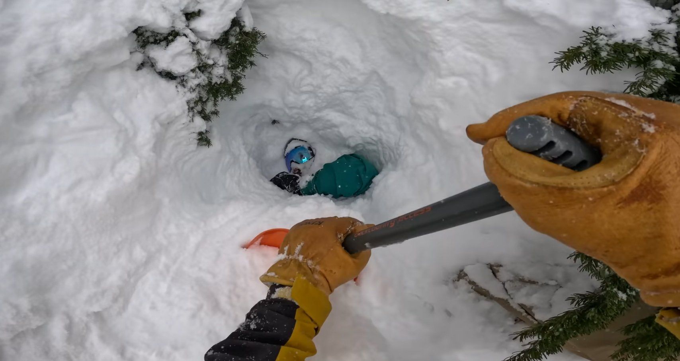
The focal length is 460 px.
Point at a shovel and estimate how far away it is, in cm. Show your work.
Pixel: (483, 194)
Opposite edges: (251, 243), (578, 137)
Size in the image = √((578 - 251)² + (243 - 137)²) = 344 px
Physical size ≈ 60.0 cm
Depth = focal length × physical size / size in the image = 460 × 60.0 / 344 = 80.2 cm
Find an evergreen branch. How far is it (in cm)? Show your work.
Pixel: (207, 65)
Opposite edges: (138, 49), (252, 66)
Size in the image = √((252 - 138)² + (66 - 49)²) = 115 px
Physical size ≈ 37.8 cm
Depth = focal length × physical size / size in the image = 460 × 37.8 / 115 = 151.2 cm
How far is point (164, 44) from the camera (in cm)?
135.0
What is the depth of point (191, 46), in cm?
139.1
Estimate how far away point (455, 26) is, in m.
1.303
